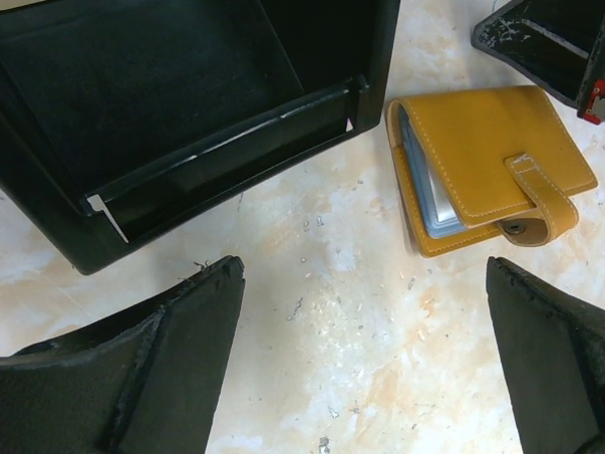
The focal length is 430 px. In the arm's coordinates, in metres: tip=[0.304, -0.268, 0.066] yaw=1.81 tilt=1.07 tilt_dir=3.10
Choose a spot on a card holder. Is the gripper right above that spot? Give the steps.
Card holder: at (490, 163)
Where the gripper would land: (310, 269)
Error right in the picture ≈ 0.078 m
Error up in the picture ≈ 0.051 m
Picture right, in the arm's axes = (cos(yaw), sin(yaw)) = (cos(1.81), sin(1.81)) = (-0.237, 0.972)
Picture up, in the arm's axes = (-sin(yaw), cos(yaw)) = (-0.972, -0.237)
Move = error right * picture right + error up * picture up = 0.078 * (-0.237, 0.972) + 0.051 * (-0.972, -0.237) = (-0.068, 0.064) m
Target = tip + move = (0.304, -0.268) + (-0.068, 0.064) = (0.236, -0.204) m
Length of the move = sqrt((-0.068)^2 + 0.064^2) = 0.093 m
Lined up (within 0.02 m)? 0.093 >= 0.02, so no
